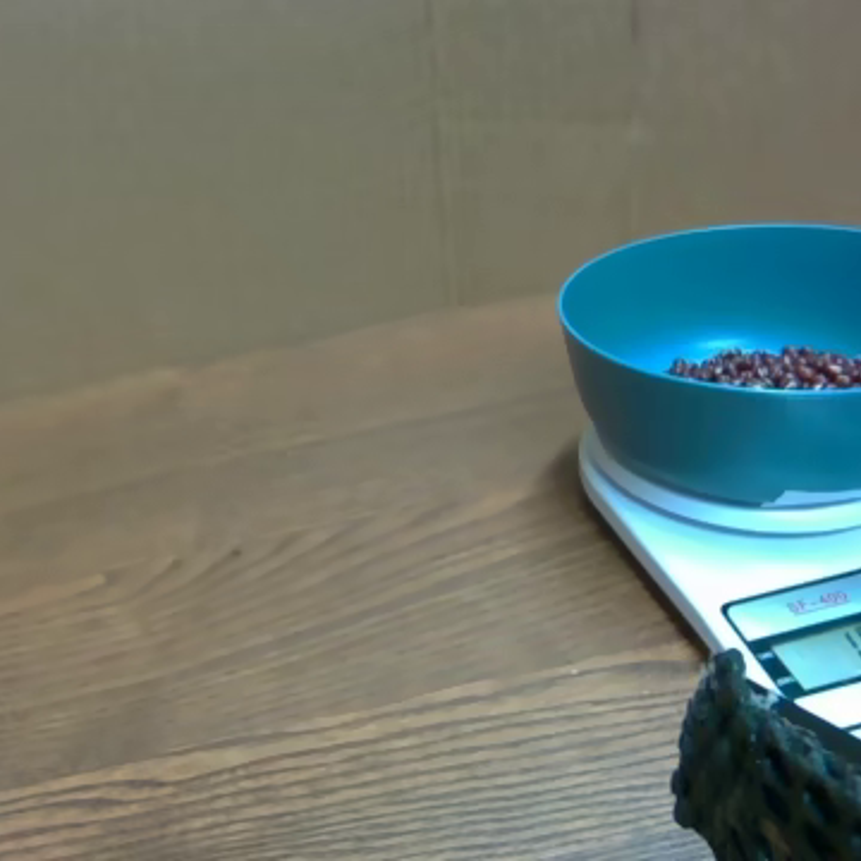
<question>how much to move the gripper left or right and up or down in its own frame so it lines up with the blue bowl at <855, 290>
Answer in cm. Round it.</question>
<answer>25 centimetres right, then 3 centimetres down</answer>
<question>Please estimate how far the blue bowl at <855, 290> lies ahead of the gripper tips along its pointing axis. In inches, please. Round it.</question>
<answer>11 inches</answer>
